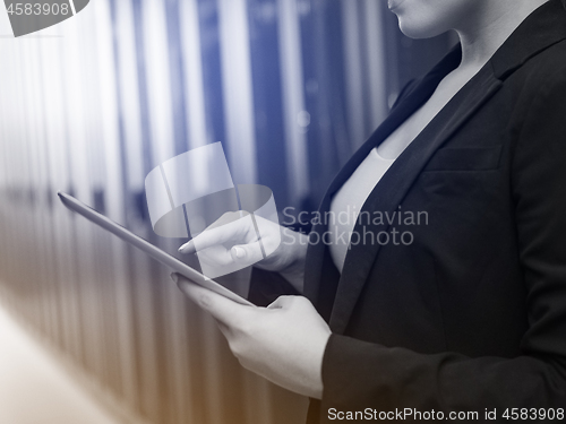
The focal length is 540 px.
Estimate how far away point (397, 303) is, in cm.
58.0
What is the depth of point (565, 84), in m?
0.48
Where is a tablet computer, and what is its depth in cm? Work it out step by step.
Position in the image: (148, 249)
Edges: (58, 195), (253, 305)
Size in the image = √((253 - 58)² + (305 - 195)²) = 224 px
Actual size ≈ 23.0 cm
Depth = focal length · actual size / size in the image = 540 · 23.0 / 224 = 55.4 cm
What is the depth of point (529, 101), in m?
0.50
